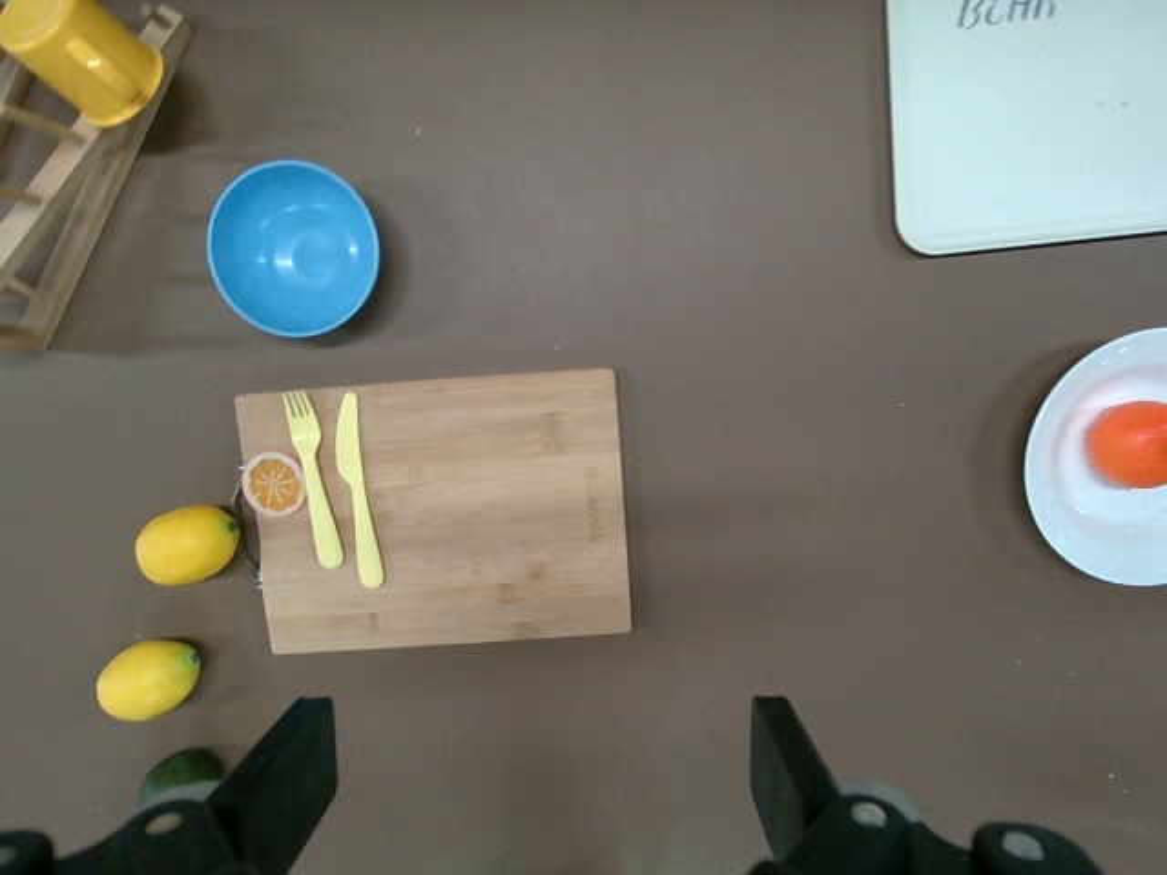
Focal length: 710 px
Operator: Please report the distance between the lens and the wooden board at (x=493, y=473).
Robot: 61.6 centimeters
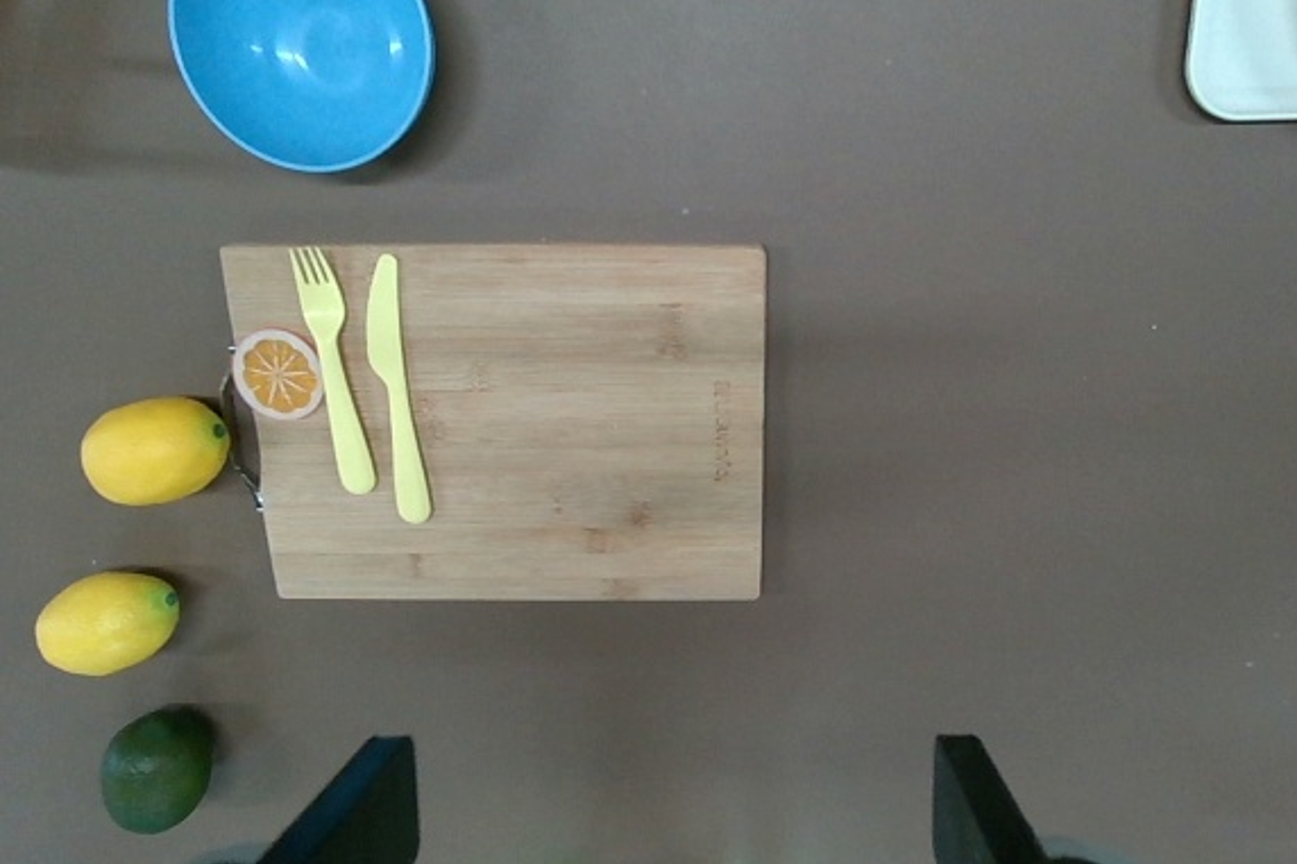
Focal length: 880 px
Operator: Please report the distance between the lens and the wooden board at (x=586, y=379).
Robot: 55.3 centimeters
